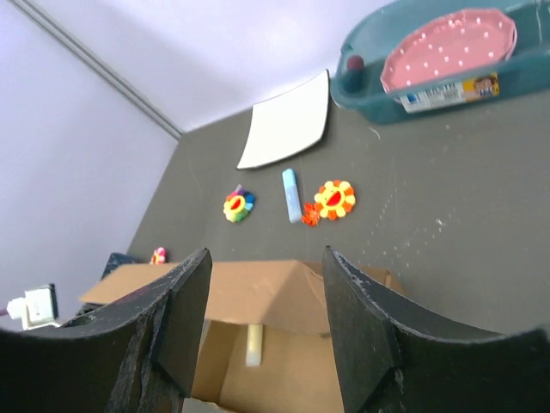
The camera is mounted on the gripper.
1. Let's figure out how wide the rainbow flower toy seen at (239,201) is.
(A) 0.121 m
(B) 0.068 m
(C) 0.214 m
B
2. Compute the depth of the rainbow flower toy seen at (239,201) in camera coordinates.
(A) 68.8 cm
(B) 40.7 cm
A
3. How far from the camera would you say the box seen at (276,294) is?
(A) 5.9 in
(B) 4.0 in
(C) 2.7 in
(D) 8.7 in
D
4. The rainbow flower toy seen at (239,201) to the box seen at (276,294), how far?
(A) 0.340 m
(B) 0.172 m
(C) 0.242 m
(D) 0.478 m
D
